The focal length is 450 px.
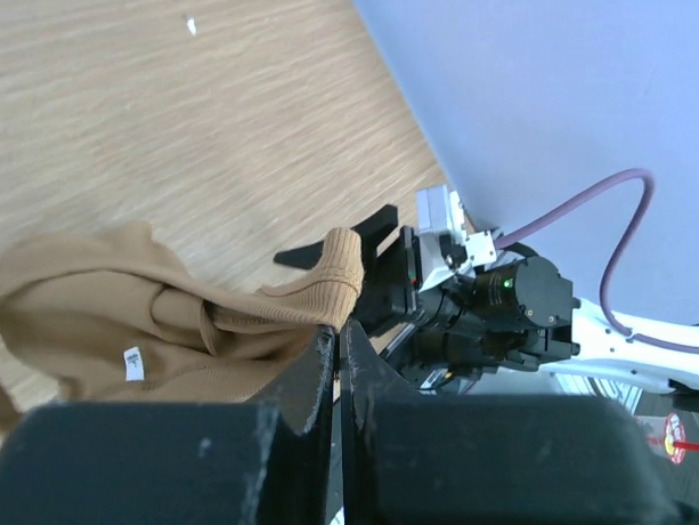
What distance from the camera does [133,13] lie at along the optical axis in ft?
1.72

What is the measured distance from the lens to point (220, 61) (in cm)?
57.9

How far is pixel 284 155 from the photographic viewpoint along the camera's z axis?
613mm

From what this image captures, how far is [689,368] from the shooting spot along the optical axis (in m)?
0.43

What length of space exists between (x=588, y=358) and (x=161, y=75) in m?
0.56

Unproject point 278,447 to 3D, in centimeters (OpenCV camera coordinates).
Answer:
(-0.6, 1.6, 3.8)

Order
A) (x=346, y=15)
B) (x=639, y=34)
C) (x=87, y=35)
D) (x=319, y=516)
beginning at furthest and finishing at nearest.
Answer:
(x=346, y=15) > (x=639, y=34) > (x=87, y=35) > (x=319, y=516)

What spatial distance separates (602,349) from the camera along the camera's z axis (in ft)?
1.38

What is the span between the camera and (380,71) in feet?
2.46

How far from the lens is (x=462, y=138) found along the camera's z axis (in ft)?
2.63

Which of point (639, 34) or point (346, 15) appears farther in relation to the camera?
point (346, 15)

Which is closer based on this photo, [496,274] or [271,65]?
[496,274]

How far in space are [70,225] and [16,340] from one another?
124 mm

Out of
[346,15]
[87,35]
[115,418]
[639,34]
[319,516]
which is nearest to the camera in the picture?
[115,418]

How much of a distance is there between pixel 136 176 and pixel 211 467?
530 millimetres

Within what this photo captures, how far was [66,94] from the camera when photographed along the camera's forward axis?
467mm

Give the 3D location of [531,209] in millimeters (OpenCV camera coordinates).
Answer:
(326, -95, 795)

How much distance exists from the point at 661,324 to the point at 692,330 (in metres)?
0.03

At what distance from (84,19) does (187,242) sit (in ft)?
0.88

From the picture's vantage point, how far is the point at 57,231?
44.2cm

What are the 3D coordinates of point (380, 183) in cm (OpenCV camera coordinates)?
(4.9, -12.5, 70.8)

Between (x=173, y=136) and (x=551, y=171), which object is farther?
(x=551, y=171)

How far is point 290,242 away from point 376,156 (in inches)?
8.71
